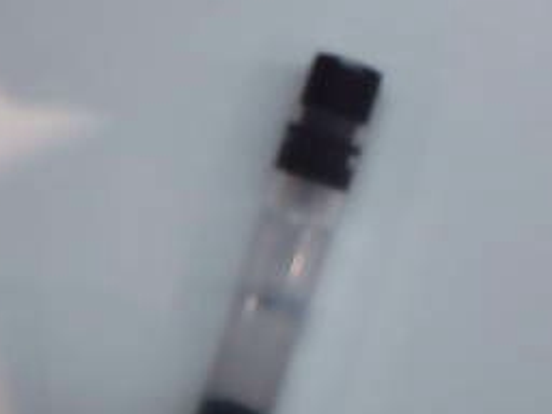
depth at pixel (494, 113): 10 centimeters
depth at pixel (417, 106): 10 centimeters
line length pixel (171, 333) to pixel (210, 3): 3 centimeters
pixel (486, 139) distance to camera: 10 centimeters
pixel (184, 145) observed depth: 10 centimeters
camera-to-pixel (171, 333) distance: 10 centimeters
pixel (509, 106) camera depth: 10 centimeters
